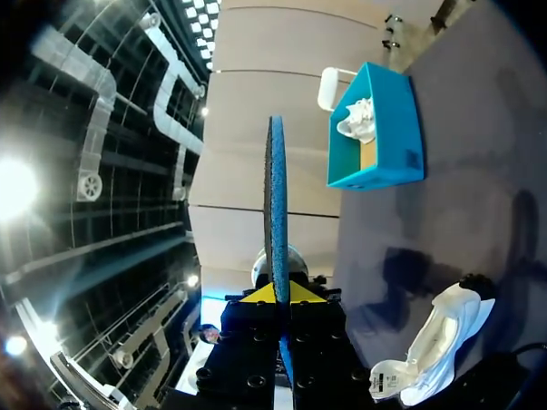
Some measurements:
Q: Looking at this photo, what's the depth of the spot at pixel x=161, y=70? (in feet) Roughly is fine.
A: 10 feet
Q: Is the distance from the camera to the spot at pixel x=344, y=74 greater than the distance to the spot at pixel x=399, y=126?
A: yep
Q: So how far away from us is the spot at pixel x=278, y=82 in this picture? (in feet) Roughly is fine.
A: 5 feet
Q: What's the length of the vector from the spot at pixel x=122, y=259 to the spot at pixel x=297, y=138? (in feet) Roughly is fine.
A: 14 feet
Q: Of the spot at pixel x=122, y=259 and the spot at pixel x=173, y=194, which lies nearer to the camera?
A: the spot at pixel x=122, y=259
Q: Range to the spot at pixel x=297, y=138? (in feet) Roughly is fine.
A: 6 feet
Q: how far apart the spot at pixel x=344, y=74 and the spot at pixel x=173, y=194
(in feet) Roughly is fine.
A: 17 feet
